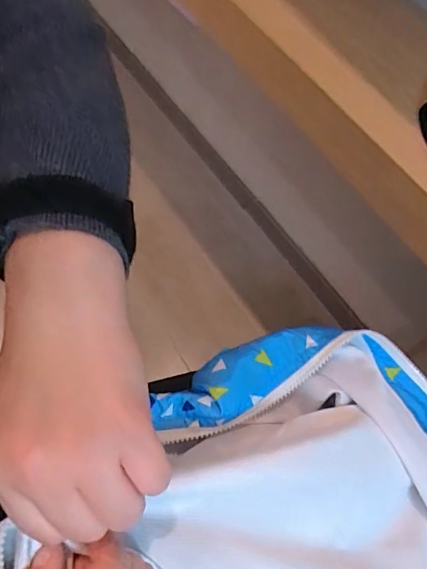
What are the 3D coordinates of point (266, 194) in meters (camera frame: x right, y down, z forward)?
(0.155, -0.214, 1.287)

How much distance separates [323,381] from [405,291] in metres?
0.74

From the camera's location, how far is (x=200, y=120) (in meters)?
1.33

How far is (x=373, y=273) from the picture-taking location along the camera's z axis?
1.04 m

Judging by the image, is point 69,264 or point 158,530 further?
point 158,530

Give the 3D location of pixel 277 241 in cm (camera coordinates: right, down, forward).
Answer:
(17.7, -9.4, 122.5)

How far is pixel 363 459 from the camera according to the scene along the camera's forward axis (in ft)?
0.94

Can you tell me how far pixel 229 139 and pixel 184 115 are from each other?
0.497ft

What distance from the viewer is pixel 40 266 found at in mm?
218

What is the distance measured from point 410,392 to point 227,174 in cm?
103.5

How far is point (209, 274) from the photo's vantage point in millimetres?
1266

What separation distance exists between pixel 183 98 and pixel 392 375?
1.12 metres

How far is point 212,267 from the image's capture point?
1279 mm

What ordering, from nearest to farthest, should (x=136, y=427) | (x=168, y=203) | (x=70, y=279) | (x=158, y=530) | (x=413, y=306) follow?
(x=136, y=427) → (x=70, y=279) → (x=158, y=530) → (x=413, y=306) → (x=168, y=203)

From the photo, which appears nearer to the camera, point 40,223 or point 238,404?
point 40,223

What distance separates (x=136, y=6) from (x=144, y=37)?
6.5 centimetres

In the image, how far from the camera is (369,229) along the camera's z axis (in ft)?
3.30

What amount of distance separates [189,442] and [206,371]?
5.1 centimetres

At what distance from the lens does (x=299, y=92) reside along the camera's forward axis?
586 millimetres

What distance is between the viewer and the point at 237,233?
1.28 m

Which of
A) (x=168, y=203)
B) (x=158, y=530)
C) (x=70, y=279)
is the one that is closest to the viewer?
(x=70, y=279)

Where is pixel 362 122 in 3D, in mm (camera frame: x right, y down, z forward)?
(168, -167, 532)

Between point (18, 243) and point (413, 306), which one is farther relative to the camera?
point (413, 306)
